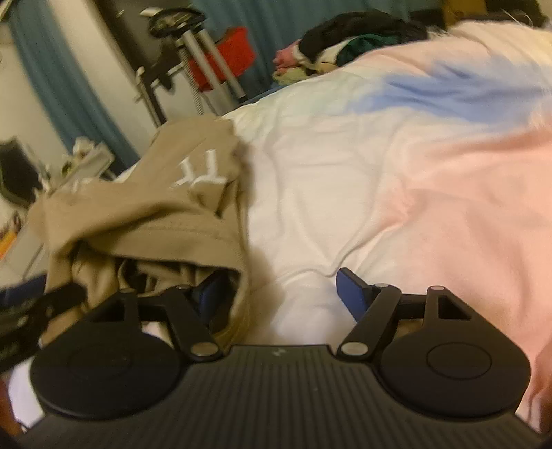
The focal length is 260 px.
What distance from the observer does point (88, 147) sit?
1325 mm

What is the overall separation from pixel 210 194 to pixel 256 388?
6.04 inches

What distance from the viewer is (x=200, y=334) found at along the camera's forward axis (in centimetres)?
6.4

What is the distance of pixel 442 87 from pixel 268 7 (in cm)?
127.9

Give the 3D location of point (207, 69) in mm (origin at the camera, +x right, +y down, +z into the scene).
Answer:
(-276, -548, 829)

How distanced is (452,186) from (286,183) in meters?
0.143

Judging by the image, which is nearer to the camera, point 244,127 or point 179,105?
point 244,127

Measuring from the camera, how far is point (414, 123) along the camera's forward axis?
218mm

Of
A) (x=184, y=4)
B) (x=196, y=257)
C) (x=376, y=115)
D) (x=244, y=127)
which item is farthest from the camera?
(x=184, y=4)

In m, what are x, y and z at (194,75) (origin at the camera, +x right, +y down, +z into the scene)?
(-0.356, -0.580, 0.913)

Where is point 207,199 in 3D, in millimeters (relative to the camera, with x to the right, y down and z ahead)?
(-52, -11, 179)

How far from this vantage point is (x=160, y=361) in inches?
1.94

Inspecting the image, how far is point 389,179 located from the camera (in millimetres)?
185

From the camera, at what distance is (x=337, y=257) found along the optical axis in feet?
0.522

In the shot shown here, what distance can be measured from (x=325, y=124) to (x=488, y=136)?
0.188 metres

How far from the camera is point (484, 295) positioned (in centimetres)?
9.5

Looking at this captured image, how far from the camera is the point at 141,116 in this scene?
1483mm

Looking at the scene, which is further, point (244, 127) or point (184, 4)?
point (184, 4)

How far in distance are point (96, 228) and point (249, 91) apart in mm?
1371

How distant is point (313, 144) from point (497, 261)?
0.689 ft

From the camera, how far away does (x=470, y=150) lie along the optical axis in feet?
0.540

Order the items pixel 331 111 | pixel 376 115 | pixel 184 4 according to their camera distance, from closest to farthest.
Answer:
pixel 376 115 → pixel 331 111 → pixel 184 4

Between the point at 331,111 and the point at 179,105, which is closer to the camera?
the point at 331,111
